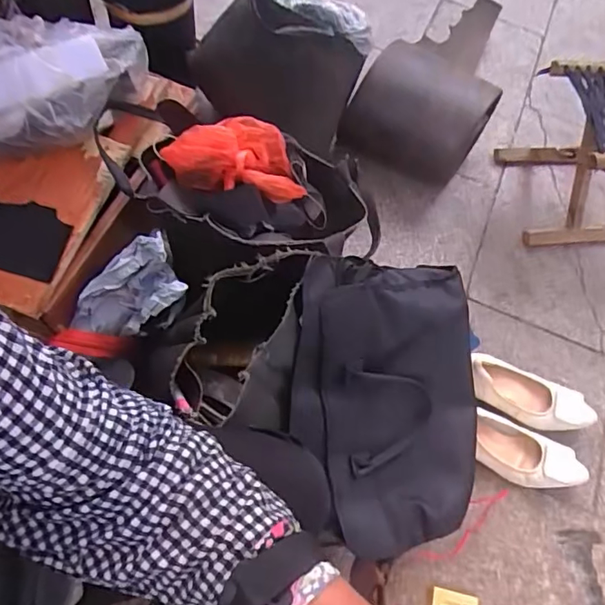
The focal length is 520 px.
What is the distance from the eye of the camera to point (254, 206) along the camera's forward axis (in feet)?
2.488

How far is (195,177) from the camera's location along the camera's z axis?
745 millimetres

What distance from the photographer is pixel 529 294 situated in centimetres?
96.4

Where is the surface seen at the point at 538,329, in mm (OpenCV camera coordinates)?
(423, 48, 927)

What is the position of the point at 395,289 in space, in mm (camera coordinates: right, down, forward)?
(130, -18, 720)

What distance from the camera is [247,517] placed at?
0.289 m

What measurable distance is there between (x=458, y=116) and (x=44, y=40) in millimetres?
673

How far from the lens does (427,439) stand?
0.701m

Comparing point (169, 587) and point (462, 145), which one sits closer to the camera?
point (169, 587)

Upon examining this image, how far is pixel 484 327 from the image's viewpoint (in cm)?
91.5

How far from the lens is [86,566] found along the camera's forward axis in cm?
30.2

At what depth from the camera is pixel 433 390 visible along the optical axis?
72.6 centimetres

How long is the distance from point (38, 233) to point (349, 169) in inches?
18.58

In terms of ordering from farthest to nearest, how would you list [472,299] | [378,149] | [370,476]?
[378,149]
[472,299]
[370,476]

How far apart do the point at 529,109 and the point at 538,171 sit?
0.165 m

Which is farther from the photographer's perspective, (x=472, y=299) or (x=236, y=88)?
(x=236, y=88)

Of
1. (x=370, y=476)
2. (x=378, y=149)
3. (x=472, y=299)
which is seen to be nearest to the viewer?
(x=370, y=476)

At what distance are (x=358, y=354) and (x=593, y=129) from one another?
1.841 ft

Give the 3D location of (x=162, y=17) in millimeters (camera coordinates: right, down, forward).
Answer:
(-294, -602, 1089)

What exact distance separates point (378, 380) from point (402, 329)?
0.078 metres

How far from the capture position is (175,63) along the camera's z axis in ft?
3.751

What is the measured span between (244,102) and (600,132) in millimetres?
668
